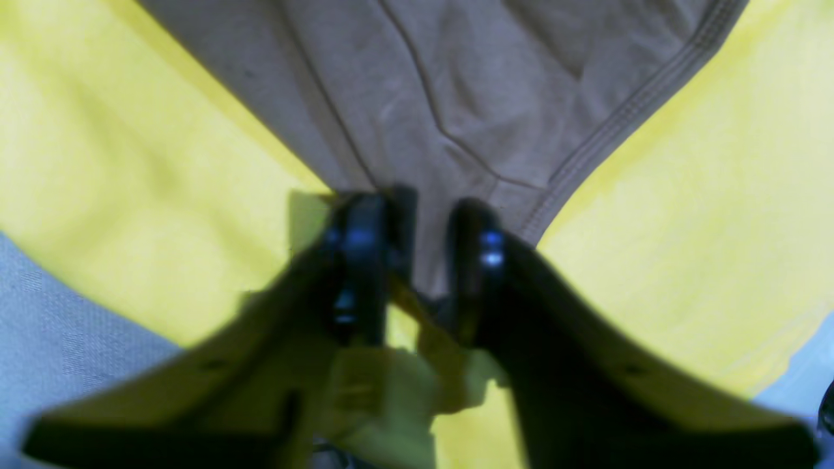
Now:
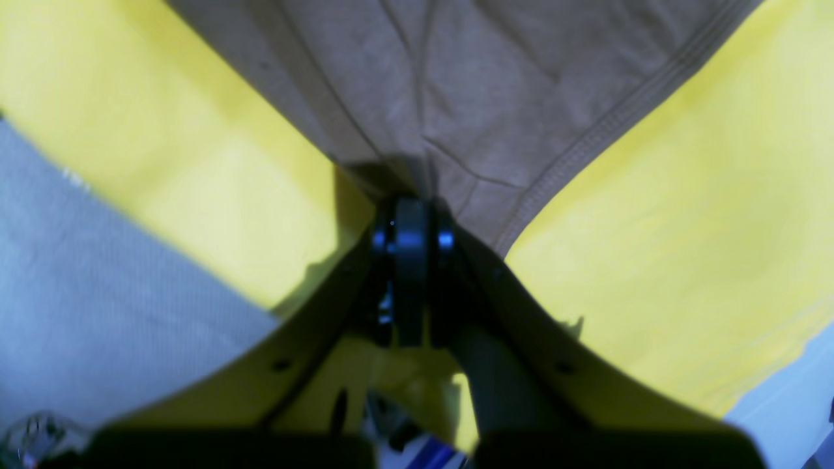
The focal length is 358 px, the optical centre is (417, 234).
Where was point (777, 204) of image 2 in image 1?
[773, 203]
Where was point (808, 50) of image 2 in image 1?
[797, 48]
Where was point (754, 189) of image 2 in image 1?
[752, 188]
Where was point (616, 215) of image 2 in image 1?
[623, 219]
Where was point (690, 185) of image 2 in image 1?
[693, 186]
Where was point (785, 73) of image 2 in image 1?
[777, 71]
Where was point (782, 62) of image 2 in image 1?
[774, 60]
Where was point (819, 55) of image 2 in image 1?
[806, 53]
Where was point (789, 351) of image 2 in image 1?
[786, 352]
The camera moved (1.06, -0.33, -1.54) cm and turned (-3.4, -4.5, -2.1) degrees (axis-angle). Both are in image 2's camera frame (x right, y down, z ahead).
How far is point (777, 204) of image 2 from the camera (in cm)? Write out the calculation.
In image 1: (773, 203)
Lens distortion: small
With the camera's turn undone = (773, 203) rotated by (3.4, 4.5, 2.1) degrees = (838, 193)
Shift in x = 838 - 777 = 61 px
Pixels from centre = 838 - 417 = 421 px
Depth = (focal length × move right - pixels from centre × move ahead) / shift = (358 × 1.06 - 421 × (-1.54)) / 61 = (379.48 - (-648.34)) / 61 = 1027.82 / 61 = 16.8 cm
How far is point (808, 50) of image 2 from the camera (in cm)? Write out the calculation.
In image 1: (797, 48)
Lens distortion: too large to triangulate
Depth by eye ≈ 14.2 cm
